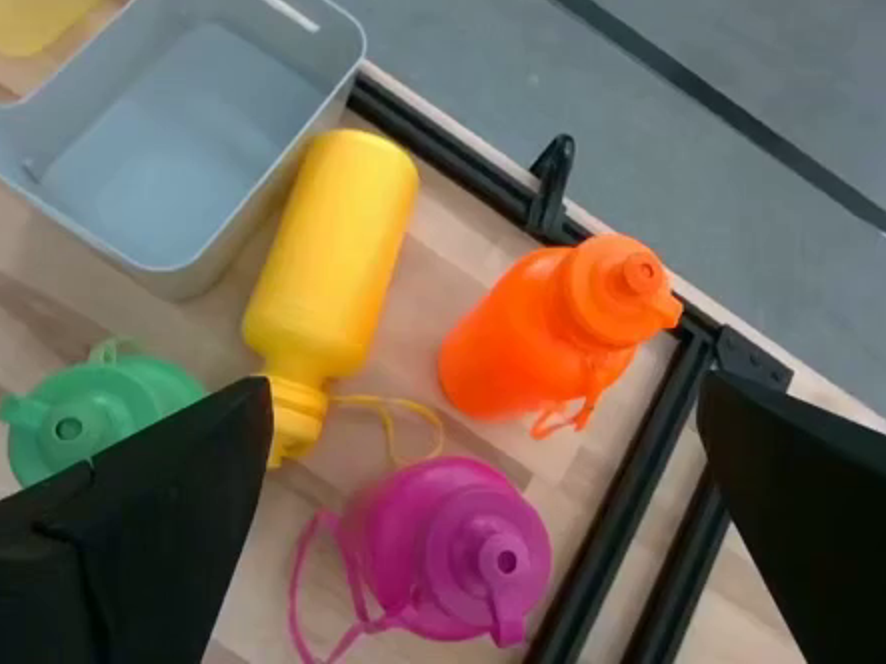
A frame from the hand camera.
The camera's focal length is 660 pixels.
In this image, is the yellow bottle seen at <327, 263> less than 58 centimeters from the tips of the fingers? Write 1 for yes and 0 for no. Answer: 1
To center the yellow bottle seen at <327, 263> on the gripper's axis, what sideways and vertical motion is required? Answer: 7.2 centimeters left, 5.0 centimeters down
